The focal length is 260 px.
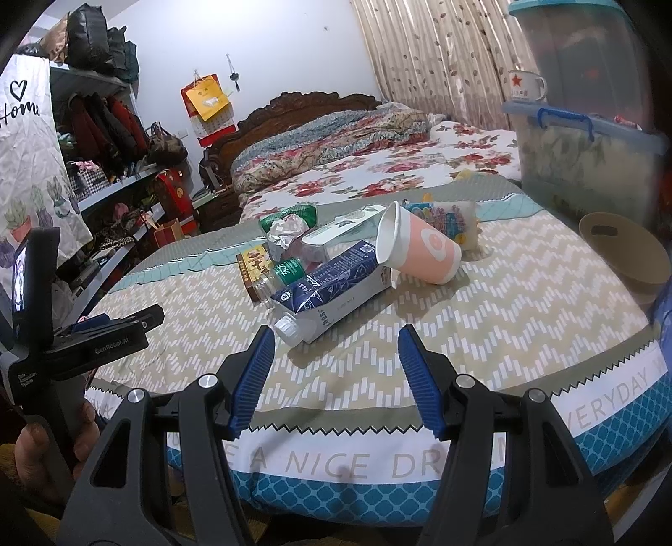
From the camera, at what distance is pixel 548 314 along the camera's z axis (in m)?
0.19

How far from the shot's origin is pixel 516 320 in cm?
20.1

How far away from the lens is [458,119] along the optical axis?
4.673 feet

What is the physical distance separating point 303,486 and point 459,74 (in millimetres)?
1903

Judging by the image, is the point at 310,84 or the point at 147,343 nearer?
the point at 147,343

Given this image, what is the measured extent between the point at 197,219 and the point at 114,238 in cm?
85.5

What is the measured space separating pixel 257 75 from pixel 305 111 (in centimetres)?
60.8

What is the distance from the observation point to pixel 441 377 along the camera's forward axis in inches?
2.94

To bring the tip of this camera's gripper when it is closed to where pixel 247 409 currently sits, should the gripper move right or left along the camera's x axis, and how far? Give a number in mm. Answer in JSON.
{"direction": "left", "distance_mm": 32}

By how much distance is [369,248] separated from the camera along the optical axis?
10.88 inches

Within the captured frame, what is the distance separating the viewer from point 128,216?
1.21 m

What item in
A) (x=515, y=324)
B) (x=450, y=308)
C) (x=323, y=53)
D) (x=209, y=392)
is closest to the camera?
(x=209, y=392)

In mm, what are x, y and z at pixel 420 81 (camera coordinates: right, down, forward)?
(637, -1428, 1497)

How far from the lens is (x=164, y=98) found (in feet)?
5.38

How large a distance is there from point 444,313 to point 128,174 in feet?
7.09

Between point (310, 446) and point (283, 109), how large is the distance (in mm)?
2507

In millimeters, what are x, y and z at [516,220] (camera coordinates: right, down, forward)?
(291, -80, 339)

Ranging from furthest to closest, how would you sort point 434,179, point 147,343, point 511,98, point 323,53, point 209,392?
1. point 323,53
2. point 434,179
3. point 511,98
4. point 147,343
5. point 209,392

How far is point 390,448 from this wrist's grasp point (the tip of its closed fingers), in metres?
0.10

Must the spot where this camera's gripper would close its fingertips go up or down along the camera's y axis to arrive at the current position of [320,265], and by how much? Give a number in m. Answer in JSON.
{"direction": "up", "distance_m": 0.042}

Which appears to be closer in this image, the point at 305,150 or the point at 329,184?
the point at 329,184

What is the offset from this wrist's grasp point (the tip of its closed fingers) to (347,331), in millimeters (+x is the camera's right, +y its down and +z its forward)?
(10, 24, 126)

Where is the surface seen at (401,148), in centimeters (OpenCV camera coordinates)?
(37.5, -70.3, 134.5)

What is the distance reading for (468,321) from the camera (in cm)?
22.0

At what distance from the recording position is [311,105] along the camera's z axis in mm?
2056

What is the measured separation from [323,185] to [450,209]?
2.884 feet

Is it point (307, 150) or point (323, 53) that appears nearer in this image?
point (307, 150)
